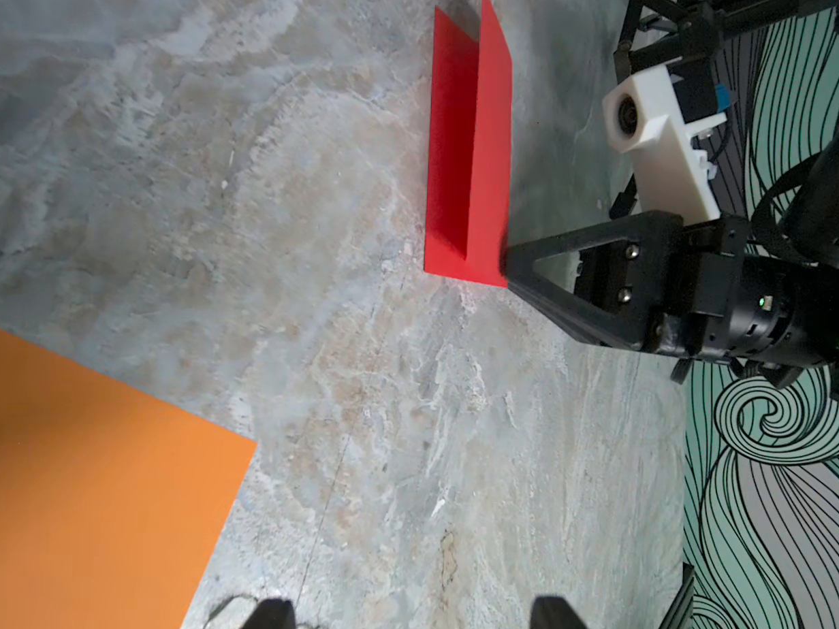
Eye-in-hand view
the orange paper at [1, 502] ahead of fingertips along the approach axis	2.4 centimeters
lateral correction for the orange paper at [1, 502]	left
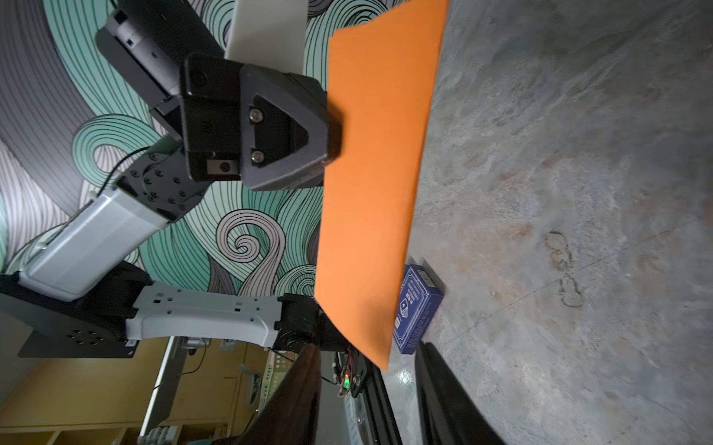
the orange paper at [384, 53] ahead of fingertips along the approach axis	4.1 centimeters
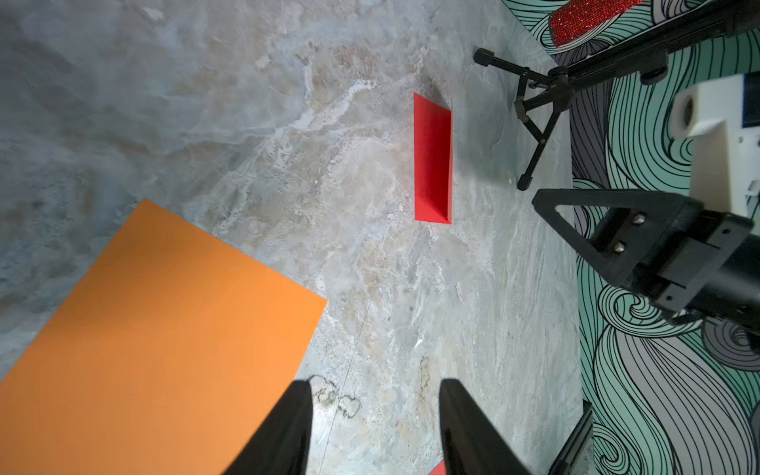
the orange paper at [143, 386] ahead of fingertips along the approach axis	2.5 centimeters
